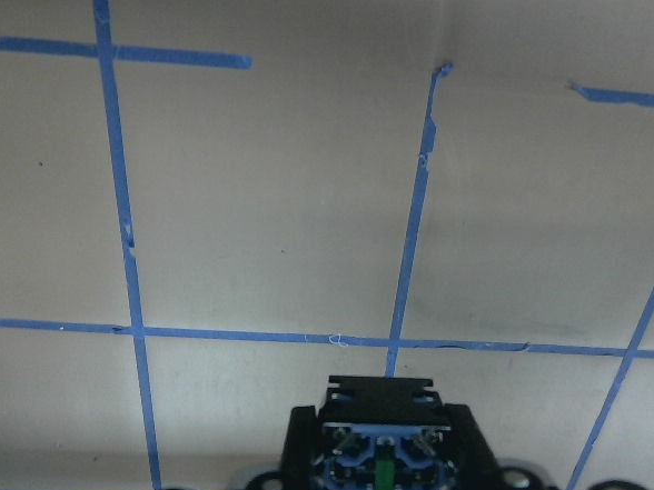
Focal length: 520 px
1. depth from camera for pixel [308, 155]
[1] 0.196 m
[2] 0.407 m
[2]
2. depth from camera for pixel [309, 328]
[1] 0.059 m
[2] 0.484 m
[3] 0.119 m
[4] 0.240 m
[2]
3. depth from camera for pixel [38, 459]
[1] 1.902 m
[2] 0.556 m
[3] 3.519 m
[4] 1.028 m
[2]
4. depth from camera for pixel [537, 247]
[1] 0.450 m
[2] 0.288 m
[1]
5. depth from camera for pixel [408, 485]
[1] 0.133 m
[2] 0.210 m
[1]
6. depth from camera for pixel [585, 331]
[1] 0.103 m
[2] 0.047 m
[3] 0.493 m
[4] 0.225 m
[3]
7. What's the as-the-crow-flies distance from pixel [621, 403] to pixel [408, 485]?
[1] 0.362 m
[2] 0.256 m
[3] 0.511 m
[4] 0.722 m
[3]
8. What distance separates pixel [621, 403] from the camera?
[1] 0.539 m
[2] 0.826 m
[1]
